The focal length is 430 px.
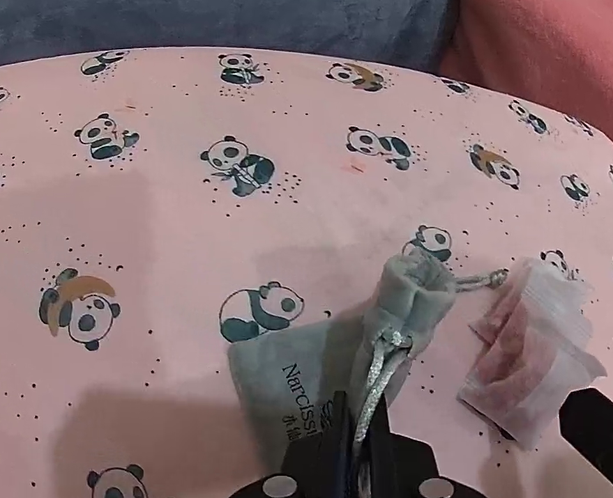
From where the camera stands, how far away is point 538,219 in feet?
0.711

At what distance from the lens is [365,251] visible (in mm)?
178

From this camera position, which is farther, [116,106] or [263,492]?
[116,106]

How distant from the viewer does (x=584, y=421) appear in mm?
100

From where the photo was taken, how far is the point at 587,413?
100mm

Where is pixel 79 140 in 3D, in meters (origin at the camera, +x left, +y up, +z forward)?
(0.112, 0.055, 0.184)

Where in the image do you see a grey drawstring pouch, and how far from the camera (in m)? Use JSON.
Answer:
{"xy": [313, 359], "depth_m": 0.147}

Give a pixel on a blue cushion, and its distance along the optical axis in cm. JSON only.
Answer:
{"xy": [146, 0], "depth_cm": 29.7}

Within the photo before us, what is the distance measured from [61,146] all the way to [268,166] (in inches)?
4.09

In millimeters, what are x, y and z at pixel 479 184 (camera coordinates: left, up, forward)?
(-93, 37, 219)

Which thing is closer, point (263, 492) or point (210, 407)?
point (263, 492)

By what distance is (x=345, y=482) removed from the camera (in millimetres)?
80

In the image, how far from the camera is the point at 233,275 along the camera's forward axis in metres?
0.161

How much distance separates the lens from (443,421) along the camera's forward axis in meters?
0.144

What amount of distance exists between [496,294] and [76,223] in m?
0.186

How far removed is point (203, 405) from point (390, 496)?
0.079 metres

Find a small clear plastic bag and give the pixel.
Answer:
(529,355)

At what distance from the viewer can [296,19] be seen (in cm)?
39.4

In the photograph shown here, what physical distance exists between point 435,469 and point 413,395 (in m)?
0.069
